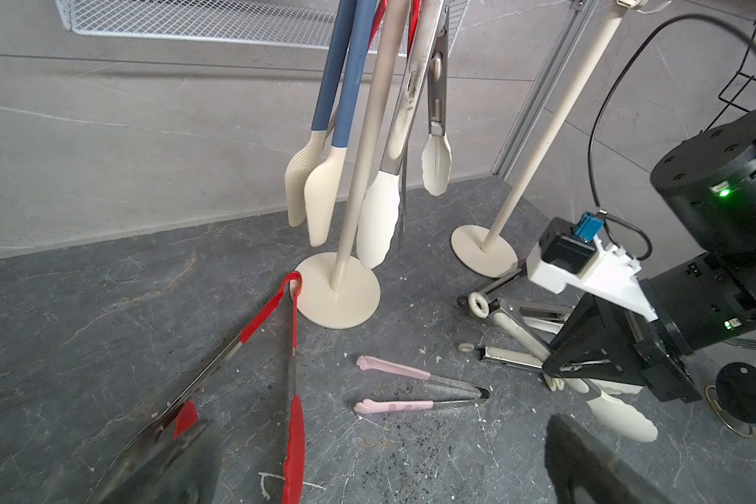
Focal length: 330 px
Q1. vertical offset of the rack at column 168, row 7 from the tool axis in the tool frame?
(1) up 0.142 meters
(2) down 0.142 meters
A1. 1

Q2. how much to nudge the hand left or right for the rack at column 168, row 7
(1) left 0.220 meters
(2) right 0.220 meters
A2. 1

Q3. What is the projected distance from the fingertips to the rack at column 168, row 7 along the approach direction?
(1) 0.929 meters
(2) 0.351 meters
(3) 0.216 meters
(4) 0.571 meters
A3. 2

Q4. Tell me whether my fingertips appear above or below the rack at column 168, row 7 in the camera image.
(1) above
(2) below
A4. 2

